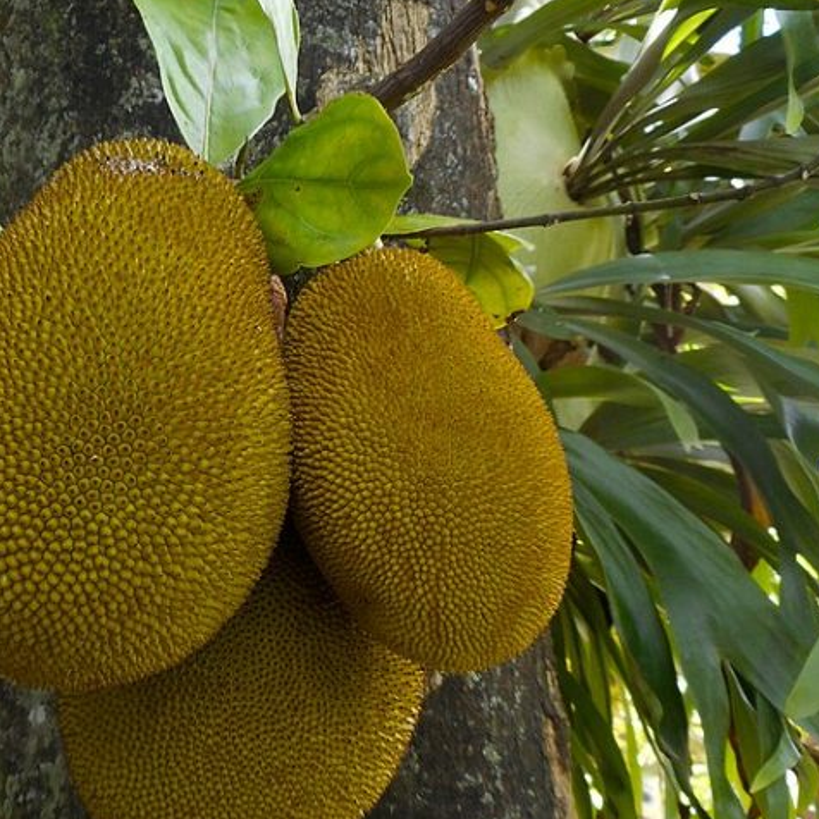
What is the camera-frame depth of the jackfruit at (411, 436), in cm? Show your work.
Edge pixels: (321, 271), (515, 659)
True span across the view ~ 13.8 cm
Span in pixels = sqrt((515 - 321)**2 + (659 - 271)**2) = 434 px
Focal length ~ 1300 px
Depth = focal length * true span / span in pixels = 1300 * 13.8 / 434 = 41.3 cm
